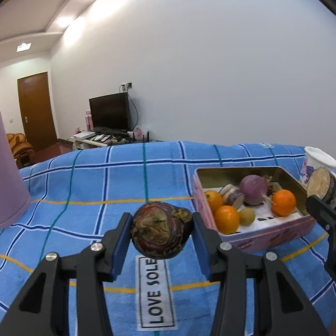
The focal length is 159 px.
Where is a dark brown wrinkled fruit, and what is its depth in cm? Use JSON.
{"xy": [161, 230], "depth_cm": 9.9}
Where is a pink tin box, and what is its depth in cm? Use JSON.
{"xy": [263, 232], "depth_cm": 14.6}
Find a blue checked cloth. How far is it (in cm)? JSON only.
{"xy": [88, 186], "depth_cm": 29.1}
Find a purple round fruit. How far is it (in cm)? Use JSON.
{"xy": [253, 188], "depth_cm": 22.1}
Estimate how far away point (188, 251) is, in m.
0.18
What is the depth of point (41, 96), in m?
2.79
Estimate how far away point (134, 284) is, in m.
0.14
